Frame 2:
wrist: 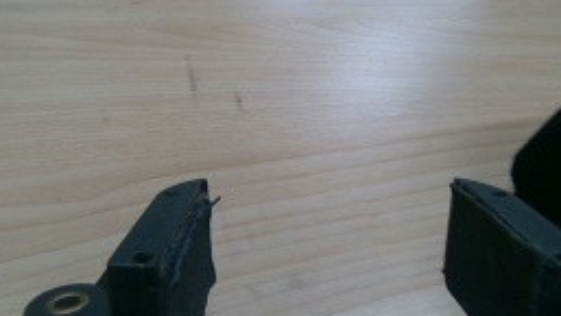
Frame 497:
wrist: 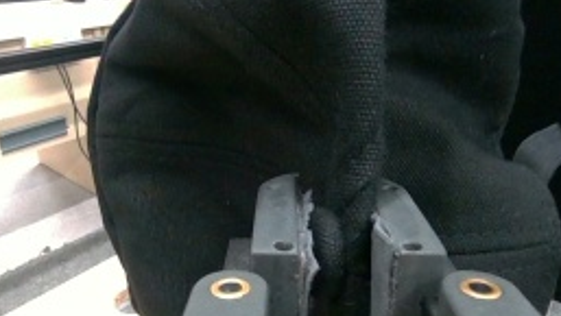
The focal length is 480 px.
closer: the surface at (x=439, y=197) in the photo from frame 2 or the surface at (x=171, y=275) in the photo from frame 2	The surface at (x=171, y=275) in the photo from frame 2.
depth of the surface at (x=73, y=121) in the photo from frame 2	211 mm.
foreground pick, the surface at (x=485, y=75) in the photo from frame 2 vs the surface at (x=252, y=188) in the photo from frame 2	The surface at (x=252, y=188) in the photo from frame 2.
